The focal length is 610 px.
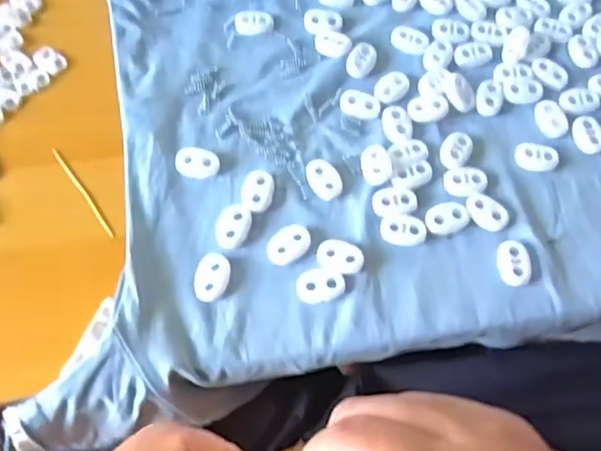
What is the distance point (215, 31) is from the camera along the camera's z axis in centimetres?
35.9

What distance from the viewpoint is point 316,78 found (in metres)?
0.342

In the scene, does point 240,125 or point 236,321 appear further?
point 240,125

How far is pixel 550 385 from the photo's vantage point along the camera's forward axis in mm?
355

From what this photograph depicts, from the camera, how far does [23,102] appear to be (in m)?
0.341

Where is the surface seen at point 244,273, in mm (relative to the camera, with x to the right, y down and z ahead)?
(-27, 23, 297)

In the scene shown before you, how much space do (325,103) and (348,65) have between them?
0.095 feet

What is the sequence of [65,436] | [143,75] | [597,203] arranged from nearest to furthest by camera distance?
[65,436] → [597,203] → [143,75]

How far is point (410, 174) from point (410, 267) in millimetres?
50

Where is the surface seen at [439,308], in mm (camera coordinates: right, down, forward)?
(66, 39, 290)

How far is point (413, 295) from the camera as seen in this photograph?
293 millimetres

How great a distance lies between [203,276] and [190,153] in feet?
0.223

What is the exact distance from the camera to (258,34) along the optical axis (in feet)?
1.170

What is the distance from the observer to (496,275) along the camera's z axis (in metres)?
0.295

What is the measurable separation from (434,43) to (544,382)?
0.687ft

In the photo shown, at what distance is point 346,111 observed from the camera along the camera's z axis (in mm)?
334

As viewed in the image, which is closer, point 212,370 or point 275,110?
point 212,370

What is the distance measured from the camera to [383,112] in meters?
0.331

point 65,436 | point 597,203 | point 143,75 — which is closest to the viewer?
point 65,436

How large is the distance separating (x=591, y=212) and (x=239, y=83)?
20.3 cm

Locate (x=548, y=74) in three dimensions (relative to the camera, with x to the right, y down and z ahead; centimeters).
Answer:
(14.3, -8.7, 34.1)
